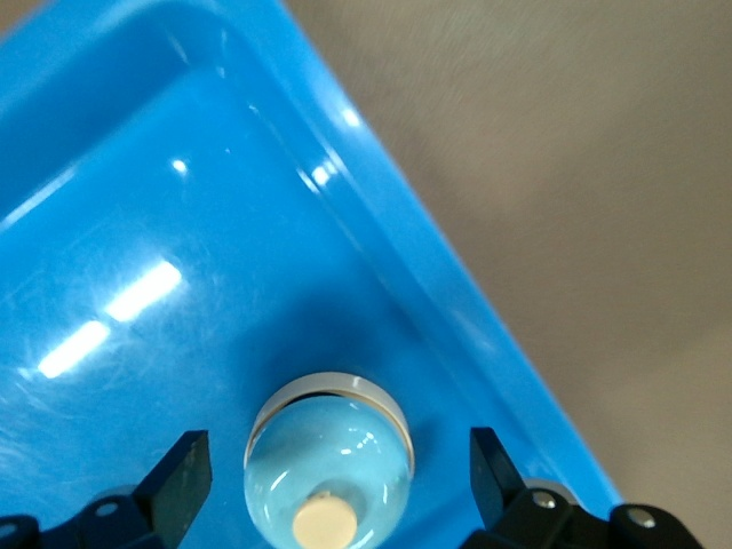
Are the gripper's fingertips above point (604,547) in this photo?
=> Yes.
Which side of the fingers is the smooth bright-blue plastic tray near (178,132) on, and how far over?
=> Left: 2.2 inches.
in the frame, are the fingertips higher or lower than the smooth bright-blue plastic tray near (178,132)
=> Lower.
